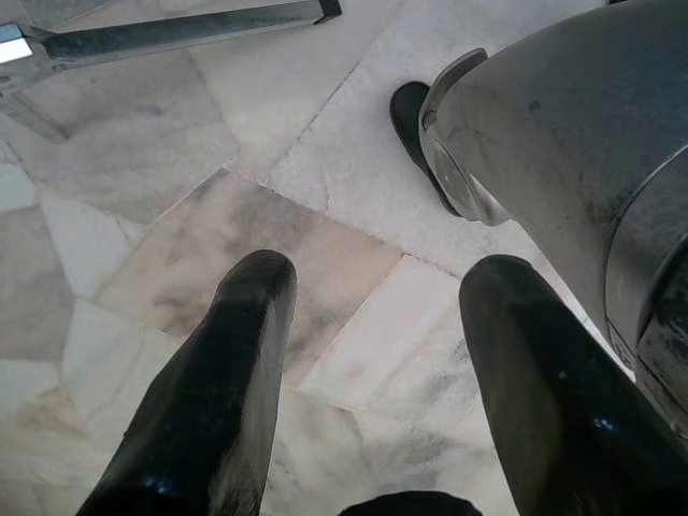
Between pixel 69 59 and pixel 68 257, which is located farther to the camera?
pixel 68 257

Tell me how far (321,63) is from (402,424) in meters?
0.567

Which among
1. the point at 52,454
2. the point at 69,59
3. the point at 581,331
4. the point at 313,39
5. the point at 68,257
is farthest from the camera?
the point at 52,454

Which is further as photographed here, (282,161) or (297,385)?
(297,385)

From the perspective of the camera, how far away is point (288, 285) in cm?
9.8

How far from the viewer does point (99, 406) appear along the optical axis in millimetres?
752

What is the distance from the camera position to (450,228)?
1.988 ft

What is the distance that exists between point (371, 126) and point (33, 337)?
63.5 cm

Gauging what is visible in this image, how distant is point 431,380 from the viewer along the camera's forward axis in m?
0.689

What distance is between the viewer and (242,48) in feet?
1.769

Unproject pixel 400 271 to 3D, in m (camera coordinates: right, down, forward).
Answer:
(0.079, 0.018, 0.630)

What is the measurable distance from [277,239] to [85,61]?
1.152 ft

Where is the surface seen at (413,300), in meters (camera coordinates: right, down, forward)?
(0.100, 0.062, 0.644)

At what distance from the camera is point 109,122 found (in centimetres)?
57.0

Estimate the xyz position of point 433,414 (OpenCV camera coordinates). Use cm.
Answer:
(14.5, 25.7, 71.2)

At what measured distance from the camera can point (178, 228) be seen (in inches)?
24.43

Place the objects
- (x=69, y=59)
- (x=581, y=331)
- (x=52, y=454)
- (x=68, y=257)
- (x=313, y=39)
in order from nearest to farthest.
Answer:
(x=581, y=331) → (x=69, y=59) → (x=313, y=39) → (x=68, y=257) → (x=52, y=454)

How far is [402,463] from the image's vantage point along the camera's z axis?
29.74 inches

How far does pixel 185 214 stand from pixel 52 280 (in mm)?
246

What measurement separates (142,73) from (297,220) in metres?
0.273

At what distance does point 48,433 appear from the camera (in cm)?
78.8

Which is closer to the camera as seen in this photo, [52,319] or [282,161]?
[282,161]

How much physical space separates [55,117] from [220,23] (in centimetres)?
33.6
